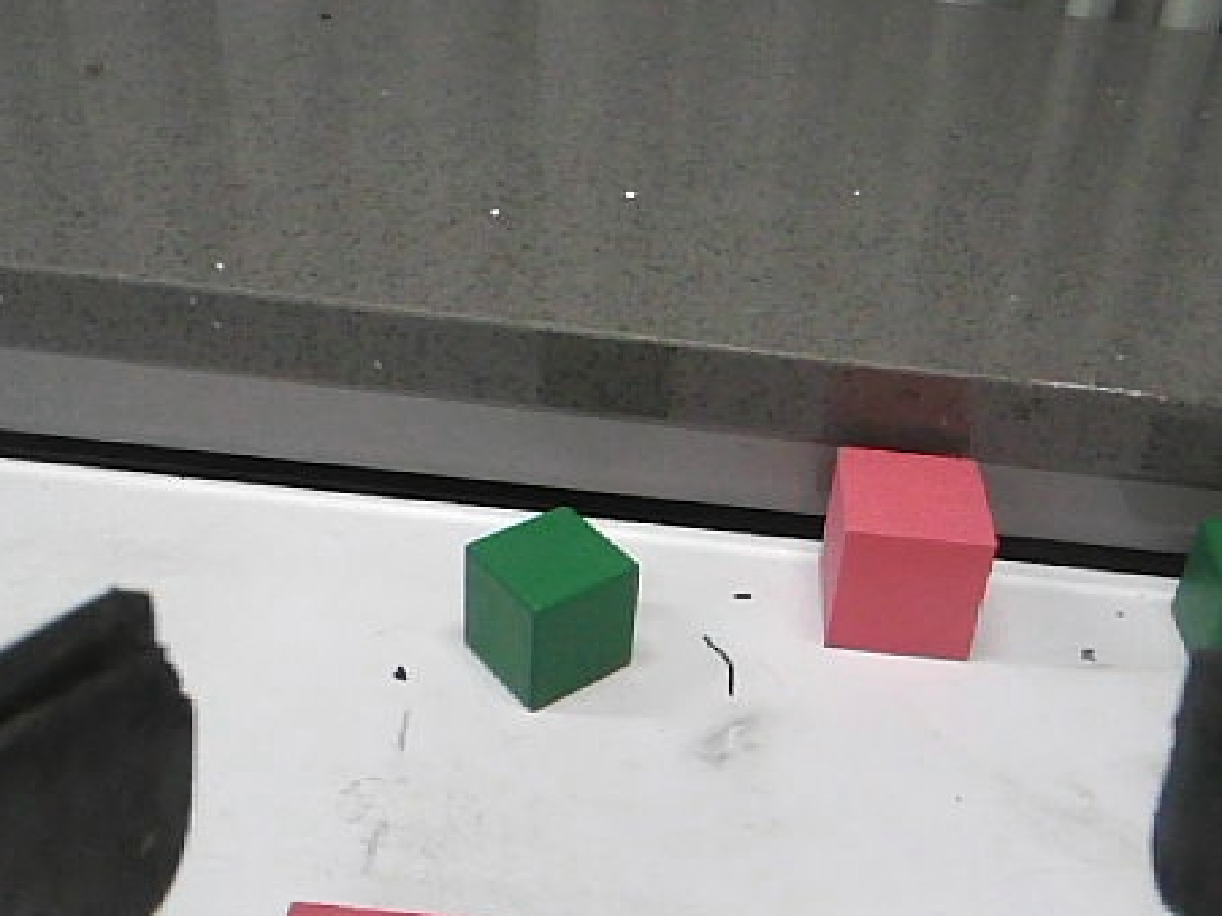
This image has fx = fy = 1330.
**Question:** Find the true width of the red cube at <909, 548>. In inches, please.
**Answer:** To grasp the red cube at <909, 548>, the gripper must open about 2.5 in.

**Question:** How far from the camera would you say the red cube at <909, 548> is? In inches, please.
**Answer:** From where the picture was taken, the red cube at <909, 548> is about 20.1 in away.

